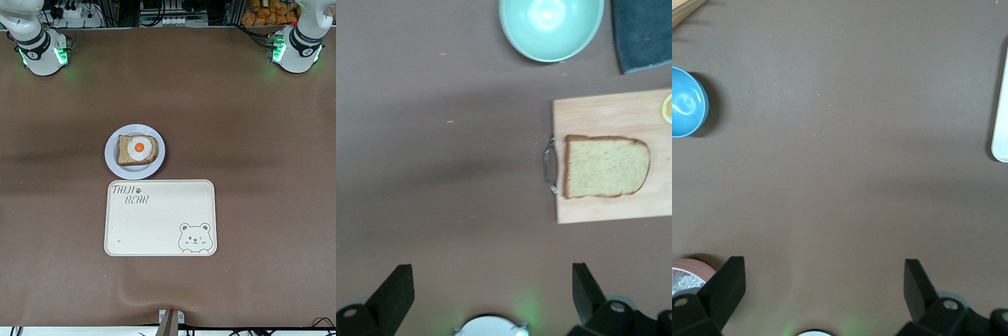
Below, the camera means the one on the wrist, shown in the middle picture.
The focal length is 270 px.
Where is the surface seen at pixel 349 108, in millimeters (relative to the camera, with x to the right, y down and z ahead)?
(-264, -101, 468)

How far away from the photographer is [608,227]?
53.5 centimetres

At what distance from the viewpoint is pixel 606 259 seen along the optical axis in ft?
1.854

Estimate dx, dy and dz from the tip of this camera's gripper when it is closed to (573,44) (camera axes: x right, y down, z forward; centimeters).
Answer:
(10.6, -23.6, 21.8)

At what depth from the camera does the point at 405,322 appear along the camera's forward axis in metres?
0.665

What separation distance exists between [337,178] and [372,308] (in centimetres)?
48.5

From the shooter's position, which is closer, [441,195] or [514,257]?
[441,195]

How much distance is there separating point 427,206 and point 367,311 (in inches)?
17.28

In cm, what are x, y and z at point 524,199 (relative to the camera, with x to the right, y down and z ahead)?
(4.0, 6.1, 52.0)

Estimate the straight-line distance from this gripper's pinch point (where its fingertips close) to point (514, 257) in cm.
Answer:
43.0

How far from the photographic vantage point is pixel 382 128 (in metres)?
0.478

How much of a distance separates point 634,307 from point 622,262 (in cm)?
13.9

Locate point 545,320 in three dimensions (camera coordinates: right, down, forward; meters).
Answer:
(0.099, 0.369, 0.645)

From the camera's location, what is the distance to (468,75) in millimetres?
439

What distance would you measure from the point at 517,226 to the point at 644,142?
281 mm

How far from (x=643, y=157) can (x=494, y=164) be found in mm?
263

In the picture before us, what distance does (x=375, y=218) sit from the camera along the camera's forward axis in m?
0.551

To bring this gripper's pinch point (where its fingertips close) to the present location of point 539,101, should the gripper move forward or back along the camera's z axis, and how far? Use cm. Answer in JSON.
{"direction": "forward", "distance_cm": 28.5}

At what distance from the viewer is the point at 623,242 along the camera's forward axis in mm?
547

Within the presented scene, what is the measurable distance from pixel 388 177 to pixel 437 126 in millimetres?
142

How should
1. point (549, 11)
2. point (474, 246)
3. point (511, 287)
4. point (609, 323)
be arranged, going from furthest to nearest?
point (511, 287) > point (474, 246) > point (549, 11) > point (609, 323)

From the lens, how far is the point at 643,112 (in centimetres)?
44.0

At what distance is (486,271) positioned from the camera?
0.592 metres

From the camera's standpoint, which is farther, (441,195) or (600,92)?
(441,195)

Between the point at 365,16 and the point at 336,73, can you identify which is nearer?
the point at 365,16

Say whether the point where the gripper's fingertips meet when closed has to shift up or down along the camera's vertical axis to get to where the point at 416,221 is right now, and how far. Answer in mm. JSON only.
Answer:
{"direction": "down", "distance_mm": 48}

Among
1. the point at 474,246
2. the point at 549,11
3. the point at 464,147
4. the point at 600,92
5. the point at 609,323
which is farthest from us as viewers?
the point at 474,246
